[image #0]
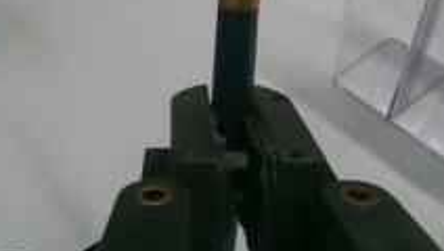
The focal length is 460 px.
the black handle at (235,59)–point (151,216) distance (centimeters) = 4
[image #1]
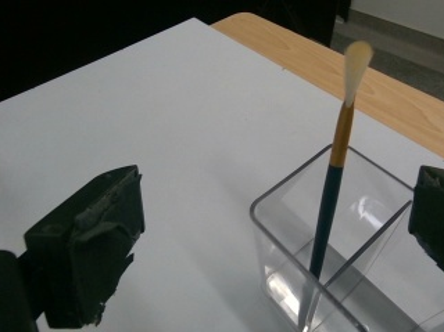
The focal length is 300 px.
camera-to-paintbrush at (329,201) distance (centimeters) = 14
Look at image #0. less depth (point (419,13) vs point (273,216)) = point (273,216)
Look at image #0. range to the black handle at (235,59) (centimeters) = 9
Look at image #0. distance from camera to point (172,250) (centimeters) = 6
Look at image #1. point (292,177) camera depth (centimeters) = 13
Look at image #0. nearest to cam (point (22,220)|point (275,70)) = point (22,220)
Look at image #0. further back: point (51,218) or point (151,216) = point (51,218)
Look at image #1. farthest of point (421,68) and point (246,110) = point (421,68)
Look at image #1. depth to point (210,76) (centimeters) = 37
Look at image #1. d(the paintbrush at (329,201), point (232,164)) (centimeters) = 14
